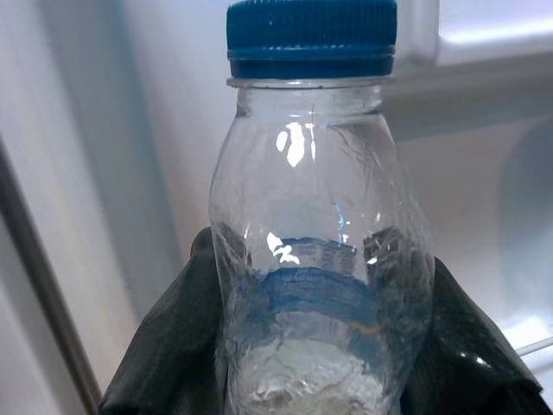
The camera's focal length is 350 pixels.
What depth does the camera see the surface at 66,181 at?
It's 14.2cm away.
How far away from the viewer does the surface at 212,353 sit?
Somewhere near 6.4cm.
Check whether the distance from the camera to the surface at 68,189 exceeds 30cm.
No
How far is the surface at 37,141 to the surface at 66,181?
It's about 1.8cm.
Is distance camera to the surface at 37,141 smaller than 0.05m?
No
